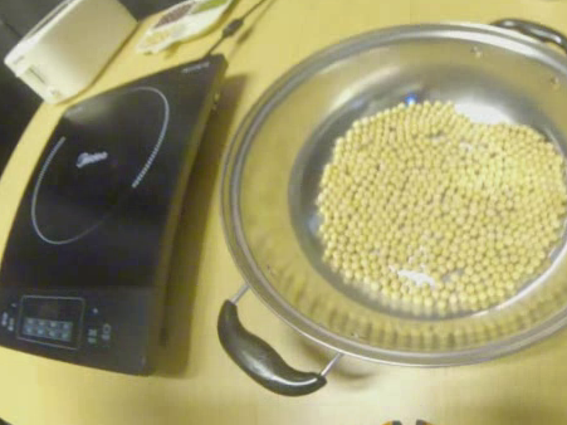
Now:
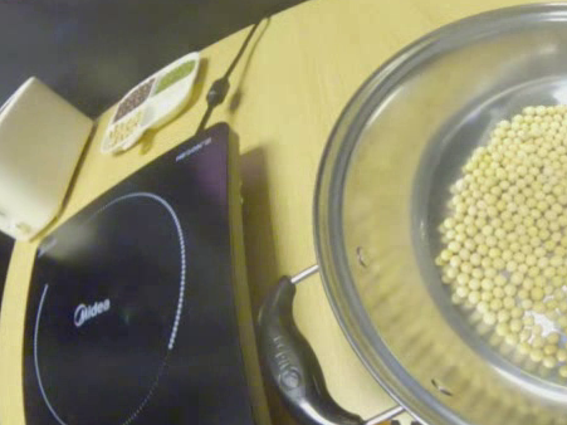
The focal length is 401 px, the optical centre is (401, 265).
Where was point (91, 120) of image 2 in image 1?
[136, 22]
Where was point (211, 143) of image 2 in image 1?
[208, 66]
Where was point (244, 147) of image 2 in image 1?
[230, 73]
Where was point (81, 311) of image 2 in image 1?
[83, 157]
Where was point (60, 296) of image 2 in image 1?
[72, 145]
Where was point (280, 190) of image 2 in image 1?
[239, 111]
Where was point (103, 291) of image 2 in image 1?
[104, 147]
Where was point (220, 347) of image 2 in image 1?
[160, 192]
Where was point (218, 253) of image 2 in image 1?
[181, 138]
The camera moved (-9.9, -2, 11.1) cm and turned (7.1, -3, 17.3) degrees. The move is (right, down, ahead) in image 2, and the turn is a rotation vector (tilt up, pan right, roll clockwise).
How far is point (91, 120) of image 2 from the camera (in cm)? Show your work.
Match in image 1: (136, 22)
Lens distortion: too large to triangulate
Estimated depth ~ 45.7 cm
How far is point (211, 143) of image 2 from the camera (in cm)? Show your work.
Match in image 1: (208, 66)
Lens distortion: too large to triangulate
Estimated depth ~ 25.6 cm
